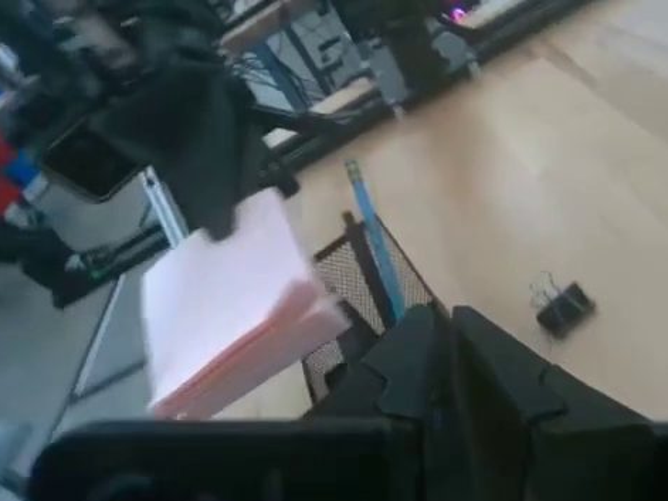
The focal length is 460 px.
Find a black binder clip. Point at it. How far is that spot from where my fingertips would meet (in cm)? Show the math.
Where the fingertips would meet: pixel (447, 331), depth ≈ 10.9 cm
Black binder clip: pixel (566, 305), depth ≈ 28.8 cm
Forward = object depth − fingertip depth = 28.8 − 10.9 = 17.9 cm
Right of the fingertips ≈ 9.2 cm
Down from the fingertips ≈ 1.5 cm
Straight-line distance = √(forward² + right² + down²) = √(17.9² + 9.2² + 1.5²) = 20.2 cm
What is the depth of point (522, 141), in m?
0.447
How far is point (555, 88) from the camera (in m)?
0.485
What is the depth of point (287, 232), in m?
0.196
